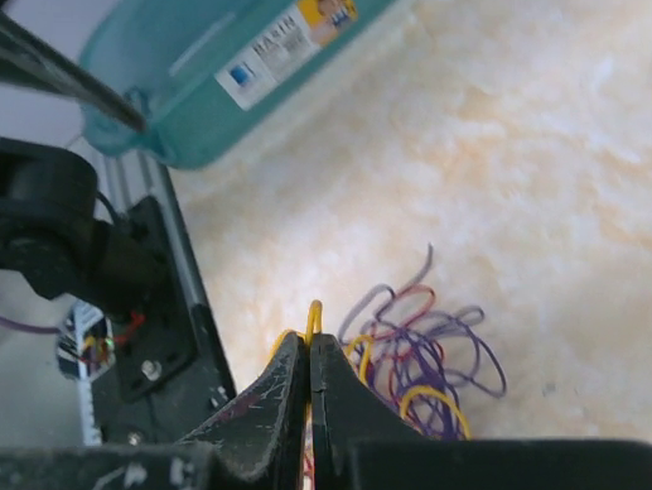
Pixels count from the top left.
What distance is the point at 645,15 from the camera at?
Answer: 34.2 cm
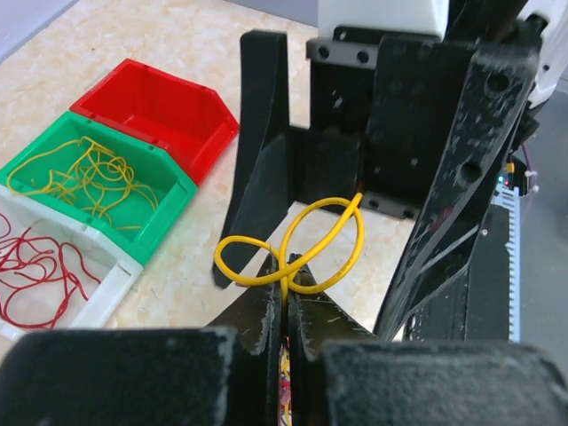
What distance is the point at 475,170 from the camera at?
Answer: 14.7 cm
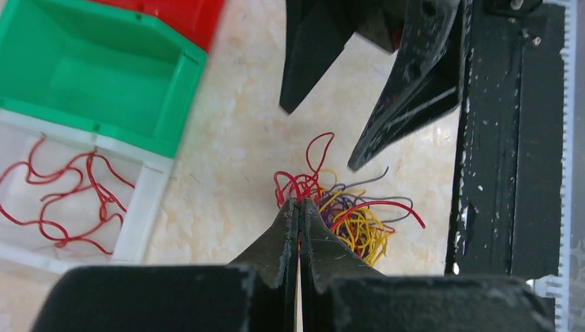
What distance is the point at 508,232 from the camera at?
Answer: 37.3 cm
